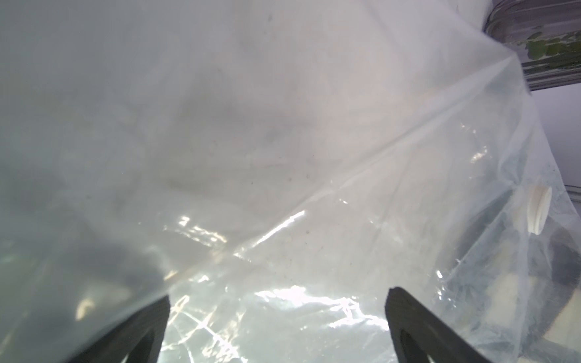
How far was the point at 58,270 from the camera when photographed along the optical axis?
0.070m

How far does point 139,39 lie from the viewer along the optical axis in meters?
0.069

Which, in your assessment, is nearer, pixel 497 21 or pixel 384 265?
pixel 384 265

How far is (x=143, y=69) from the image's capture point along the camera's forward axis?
71 millimetres

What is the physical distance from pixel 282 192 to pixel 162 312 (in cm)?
7.1

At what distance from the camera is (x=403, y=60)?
15.4 centimetres

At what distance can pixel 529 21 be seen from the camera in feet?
0.752

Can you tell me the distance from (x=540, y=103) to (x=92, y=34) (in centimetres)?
56.6

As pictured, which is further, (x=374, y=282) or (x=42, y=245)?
(x=374, y=282)

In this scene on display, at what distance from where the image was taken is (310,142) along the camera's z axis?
0.399 feet

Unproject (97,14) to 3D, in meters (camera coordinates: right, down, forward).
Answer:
(-0.057, -0.047, 0.062)

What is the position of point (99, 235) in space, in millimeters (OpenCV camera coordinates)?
(-66, 17, 74)

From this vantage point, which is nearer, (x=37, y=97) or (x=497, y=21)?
(x=37, y=97)

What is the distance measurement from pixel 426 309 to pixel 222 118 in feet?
0.332

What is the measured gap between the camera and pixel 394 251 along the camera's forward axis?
0.672 ft

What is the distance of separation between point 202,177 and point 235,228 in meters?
0.029

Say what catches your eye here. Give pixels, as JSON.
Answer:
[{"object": "white valve cap", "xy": [537, 210]}]

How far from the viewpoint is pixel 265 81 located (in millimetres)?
98
